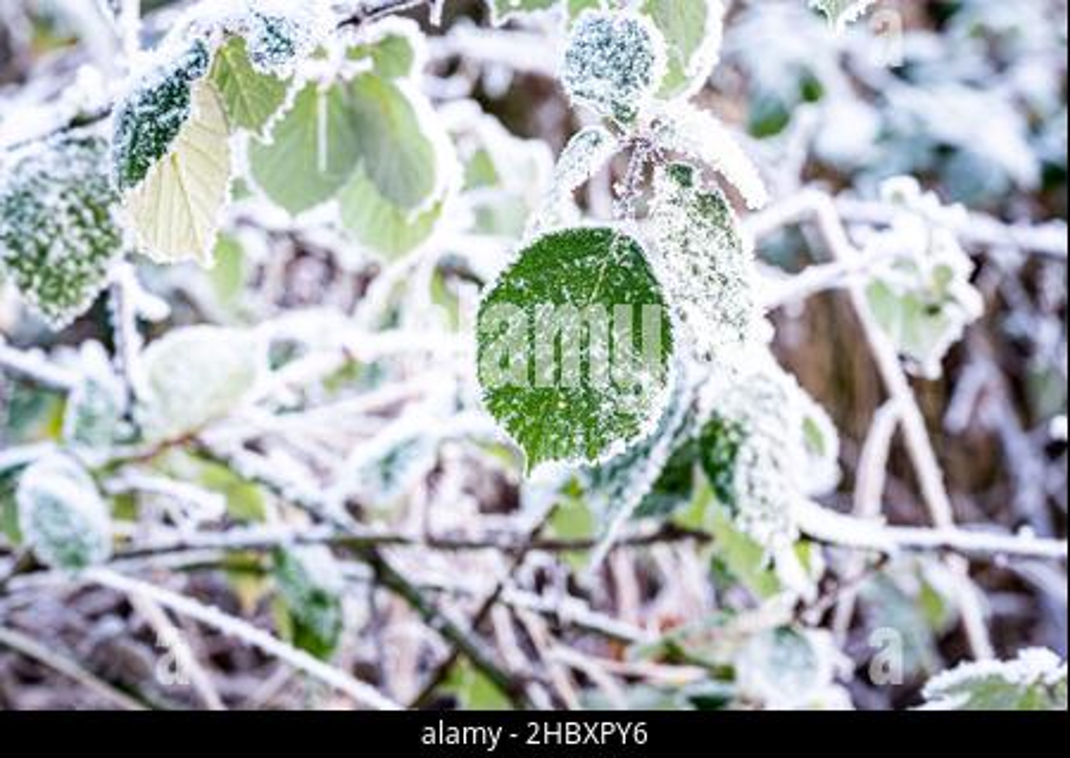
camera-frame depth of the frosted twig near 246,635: 60.3 cm
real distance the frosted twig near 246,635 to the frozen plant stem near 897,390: 22.3 cm
